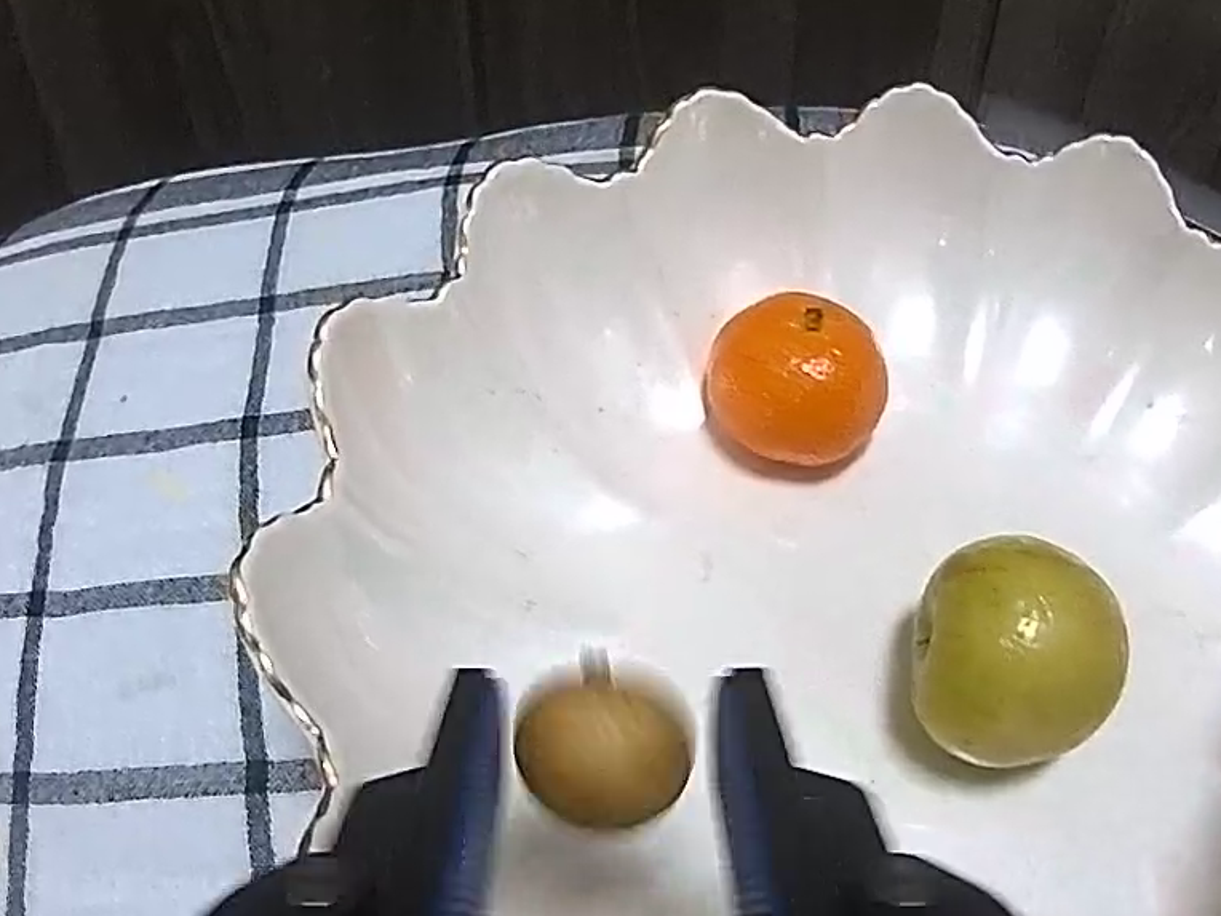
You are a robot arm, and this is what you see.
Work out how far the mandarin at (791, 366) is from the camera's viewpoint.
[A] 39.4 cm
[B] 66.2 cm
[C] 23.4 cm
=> C
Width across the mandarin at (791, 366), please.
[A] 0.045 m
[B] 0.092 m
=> A
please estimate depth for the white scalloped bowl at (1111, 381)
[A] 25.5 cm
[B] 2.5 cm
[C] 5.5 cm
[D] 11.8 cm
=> A
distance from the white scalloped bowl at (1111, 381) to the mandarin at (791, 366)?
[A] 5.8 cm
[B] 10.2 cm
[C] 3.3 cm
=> B
